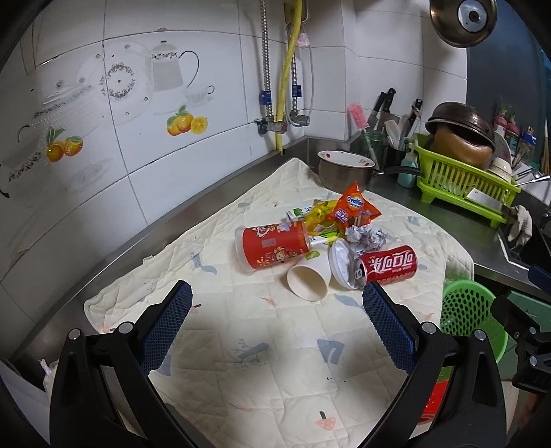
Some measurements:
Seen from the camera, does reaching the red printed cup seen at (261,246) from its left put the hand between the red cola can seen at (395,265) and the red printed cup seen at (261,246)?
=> No.
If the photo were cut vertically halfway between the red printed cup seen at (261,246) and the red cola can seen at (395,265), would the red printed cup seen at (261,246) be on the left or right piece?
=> Left.
